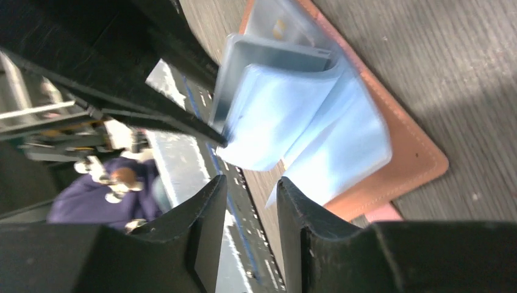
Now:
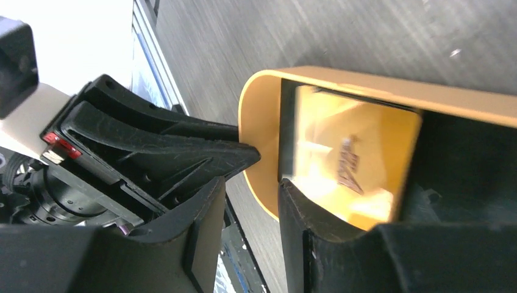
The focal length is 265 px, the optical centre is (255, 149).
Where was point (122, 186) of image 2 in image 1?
out of view
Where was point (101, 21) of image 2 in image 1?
out of view
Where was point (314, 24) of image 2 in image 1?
out of view
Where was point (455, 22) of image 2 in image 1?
out of view
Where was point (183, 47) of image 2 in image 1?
out of view
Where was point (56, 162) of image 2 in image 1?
out of view
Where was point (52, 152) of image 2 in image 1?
out of view
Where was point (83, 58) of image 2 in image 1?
out of view
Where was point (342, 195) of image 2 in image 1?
out of view
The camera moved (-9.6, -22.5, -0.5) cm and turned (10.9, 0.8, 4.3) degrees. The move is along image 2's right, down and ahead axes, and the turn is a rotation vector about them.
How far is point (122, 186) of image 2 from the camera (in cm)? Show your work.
Match in image 1: out of view, so can't triangulate
Estimated depth ≈ 17.4 cm
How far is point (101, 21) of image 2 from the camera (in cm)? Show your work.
Match in image 1: out of view, so can't triangulate
Estimated depth ≈ 46.6 cm
